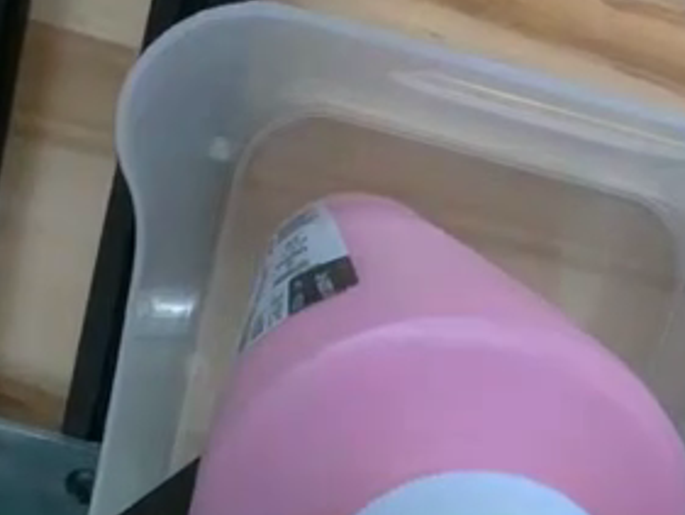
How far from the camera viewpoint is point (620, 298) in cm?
21.0

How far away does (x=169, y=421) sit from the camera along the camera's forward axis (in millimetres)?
210

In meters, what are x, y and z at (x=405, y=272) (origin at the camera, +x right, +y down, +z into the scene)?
(0.007, 0.002, 0.094)

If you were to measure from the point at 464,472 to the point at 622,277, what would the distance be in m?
0.156

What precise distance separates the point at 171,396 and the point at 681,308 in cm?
13.7

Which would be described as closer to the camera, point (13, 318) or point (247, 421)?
point (247, 421)

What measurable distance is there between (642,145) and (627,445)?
0.150 m

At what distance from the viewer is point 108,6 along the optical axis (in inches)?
8.03

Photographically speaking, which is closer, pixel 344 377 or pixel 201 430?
pixel 344 377

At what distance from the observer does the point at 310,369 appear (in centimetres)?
7.2

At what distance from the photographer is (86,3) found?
0.204 m

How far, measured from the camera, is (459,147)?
0.206m

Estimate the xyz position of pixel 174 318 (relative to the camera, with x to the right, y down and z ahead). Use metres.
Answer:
(-0.042, 0.015, 0.196)

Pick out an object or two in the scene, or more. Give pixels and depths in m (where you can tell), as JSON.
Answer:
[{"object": "pink bottle", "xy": [449, 445], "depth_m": 0.069}, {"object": "clear bin", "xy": [157, 174]}]

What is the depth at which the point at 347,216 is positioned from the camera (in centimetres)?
15.2

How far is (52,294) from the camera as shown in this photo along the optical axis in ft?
0.699

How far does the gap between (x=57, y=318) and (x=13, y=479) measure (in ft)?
0.147

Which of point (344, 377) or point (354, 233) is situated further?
point (354, 233)
